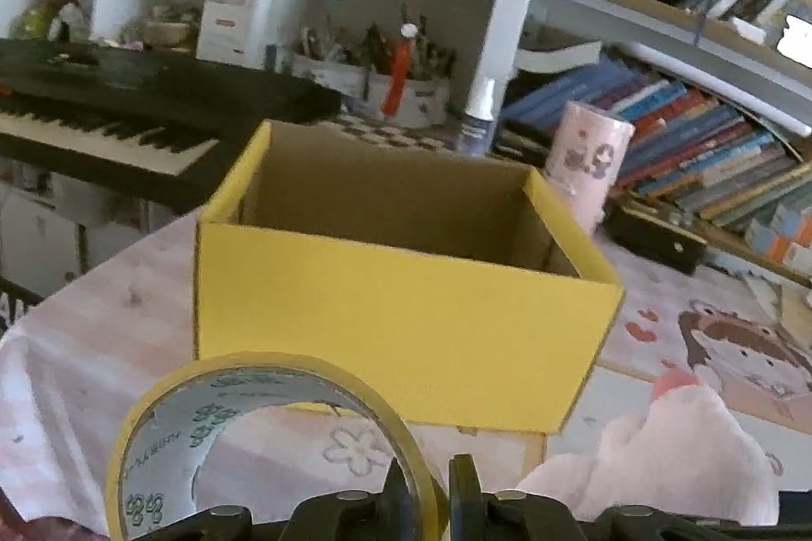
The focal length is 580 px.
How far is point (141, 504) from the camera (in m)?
0.133
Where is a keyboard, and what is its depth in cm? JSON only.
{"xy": [154, 126], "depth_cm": 70.3}
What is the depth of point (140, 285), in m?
0.420
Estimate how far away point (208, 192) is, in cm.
60.3
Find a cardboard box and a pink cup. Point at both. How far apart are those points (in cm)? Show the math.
Cardboard box: at (442, 275), depth ≈ 31.0 cm
Pink cup: at (588, 150), depth ≈ 65.5 cm
Offset in the image plane ≈ 25.7 cm
Depth offset = 65.5 − 31.0 = 34.5 cm
Total distance = √(offset in the image plane² + depth offset²) = √(25.7² + 34.5²) = 43.0 cm
